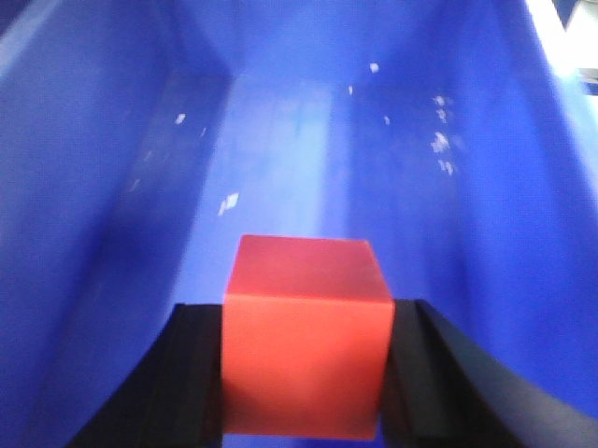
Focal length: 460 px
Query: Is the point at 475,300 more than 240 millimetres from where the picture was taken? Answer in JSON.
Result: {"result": true}
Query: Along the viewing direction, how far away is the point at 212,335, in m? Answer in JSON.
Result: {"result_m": 0.096}
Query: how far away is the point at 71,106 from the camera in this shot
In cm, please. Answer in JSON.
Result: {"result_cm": 34.4}
